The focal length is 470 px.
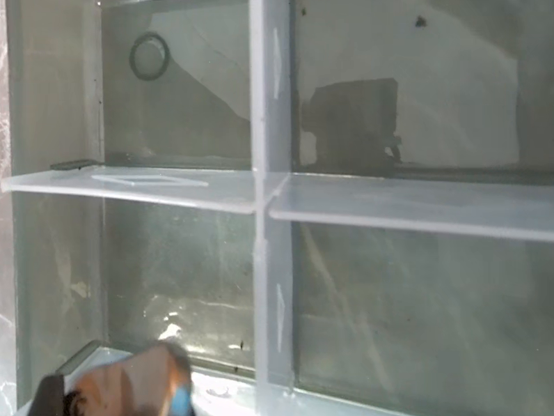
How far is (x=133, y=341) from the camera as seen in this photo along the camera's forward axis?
177 mm

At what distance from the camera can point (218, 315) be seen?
170 millimetres

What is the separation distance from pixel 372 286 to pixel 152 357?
9.2 centimetres

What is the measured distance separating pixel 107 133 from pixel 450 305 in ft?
0.384

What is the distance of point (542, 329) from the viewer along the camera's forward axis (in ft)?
0.523

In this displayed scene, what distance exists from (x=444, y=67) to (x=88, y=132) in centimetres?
11.2

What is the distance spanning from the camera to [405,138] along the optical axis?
0.508ft

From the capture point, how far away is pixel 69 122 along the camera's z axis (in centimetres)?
14.7

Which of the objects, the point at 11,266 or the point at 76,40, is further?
the point at 11,266

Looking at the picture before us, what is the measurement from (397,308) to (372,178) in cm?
3.7

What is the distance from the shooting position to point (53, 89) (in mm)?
137

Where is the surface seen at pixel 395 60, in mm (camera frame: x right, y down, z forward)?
(32, -41, 151)

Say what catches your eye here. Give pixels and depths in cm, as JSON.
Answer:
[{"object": "containers", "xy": [262, 131], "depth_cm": 10.4}]

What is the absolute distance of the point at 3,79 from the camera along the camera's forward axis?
0.172 metres

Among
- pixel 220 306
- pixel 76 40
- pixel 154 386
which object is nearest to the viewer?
pixel 154 386

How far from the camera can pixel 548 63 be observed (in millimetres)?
148

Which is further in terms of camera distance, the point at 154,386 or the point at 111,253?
the point at 111,253

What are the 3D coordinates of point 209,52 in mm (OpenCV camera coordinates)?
(-22, -49, 157)
